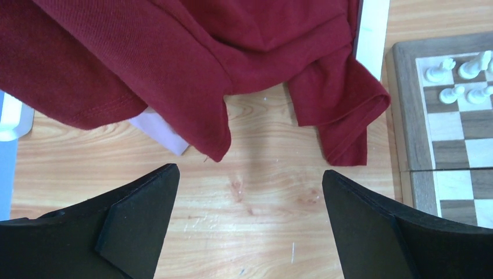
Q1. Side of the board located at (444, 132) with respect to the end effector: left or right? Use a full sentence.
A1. Horizontally, the board located at (444, 132) is offset from the gripper to the right.

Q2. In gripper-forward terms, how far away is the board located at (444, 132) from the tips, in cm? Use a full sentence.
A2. Along the gripper's pointing direction, the board located at (444, 132) lies ahead of the fingertips by 9.4 cm.

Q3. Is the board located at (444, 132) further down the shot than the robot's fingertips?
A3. No.

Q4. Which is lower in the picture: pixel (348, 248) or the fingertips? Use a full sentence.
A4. In the picture, pixel (348, 248) appears lower than the fingertips.

